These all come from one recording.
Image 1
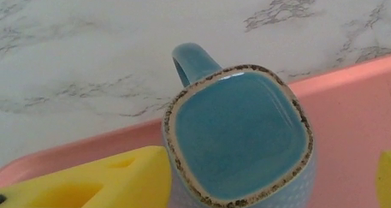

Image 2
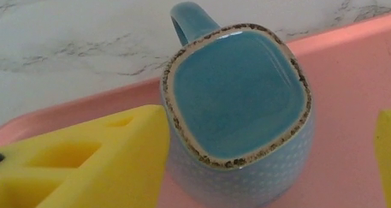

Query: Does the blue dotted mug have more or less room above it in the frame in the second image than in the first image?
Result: less
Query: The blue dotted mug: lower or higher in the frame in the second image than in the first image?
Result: higher
